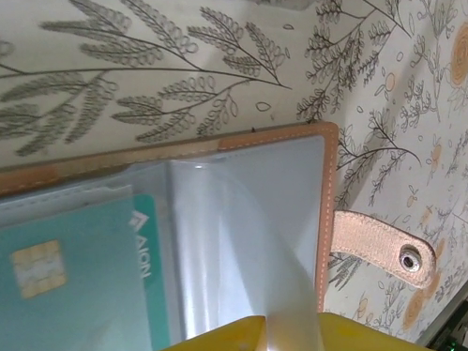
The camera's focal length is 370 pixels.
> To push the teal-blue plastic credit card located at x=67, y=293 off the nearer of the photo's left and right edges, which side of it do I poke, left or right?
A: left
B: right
B: right
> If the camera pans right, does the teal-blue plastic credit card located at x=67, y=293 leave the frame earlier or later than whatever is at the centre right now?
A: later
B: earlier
B: earlier
